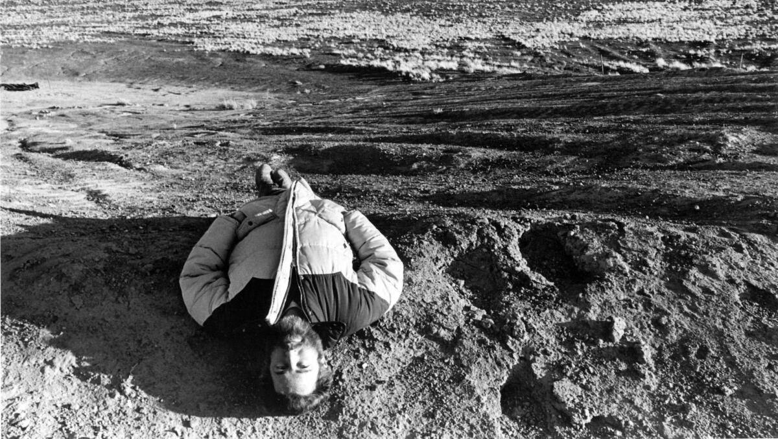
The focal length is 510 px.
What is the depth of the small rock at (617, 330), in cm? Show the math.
Endpoints: (617, 316), (617, 342)
True size ≈ 19.1 cm
Size in pixels = 342 - 316 = 26 px
Depth = focal length × true size / size in pixels = 510 × 19.1 / 26 = 374.7 cm
